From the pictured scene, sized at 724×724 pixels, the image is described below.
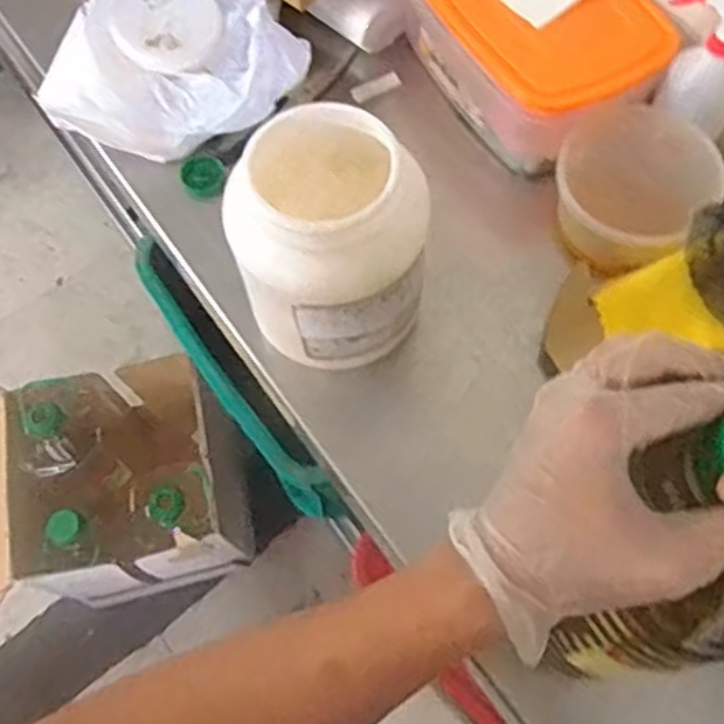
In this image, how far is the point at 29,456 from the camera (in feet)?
4.242

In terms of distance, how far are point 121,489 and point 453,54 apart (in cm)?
95.4

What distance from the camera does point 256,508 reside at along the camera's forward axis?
148.0 cm

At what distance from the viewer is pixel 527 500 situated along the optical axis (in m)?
0.347

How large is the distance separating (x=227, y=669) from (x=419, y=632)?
0.087 meters

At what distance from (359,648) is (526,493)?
0.098 metres

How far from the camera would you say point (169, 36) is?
80.4 centimetres

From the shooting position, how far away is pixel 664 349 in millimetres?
354

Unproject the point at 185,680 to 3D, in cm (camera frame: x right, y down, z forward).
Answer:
(-7.7, 13.6, 36.8)

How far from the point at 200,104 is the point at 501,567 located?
626 mm

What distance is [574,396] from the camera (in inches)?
13.75

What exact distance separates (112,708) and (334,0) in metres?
0.735

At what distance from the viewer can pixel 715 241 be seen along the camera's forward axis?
0.648m

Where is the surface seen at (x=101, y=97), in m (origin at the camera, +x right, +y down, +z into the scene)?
(-0.274, -0.280, 0.797)

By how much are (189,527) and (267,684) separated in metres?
0.903

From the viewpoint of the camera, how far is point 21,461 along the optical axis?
4.264ft

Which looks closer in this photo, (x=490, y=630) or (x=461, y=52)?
(x=490, y=630)

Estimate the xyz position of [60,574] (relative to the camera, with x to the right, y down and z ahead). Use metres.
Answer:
(-0.440, 0.301, 1.212)

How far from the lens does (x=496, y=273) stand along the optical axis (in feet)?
2.601

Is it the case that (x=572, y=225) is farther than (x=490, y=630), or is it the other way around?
(x=572, y=225)
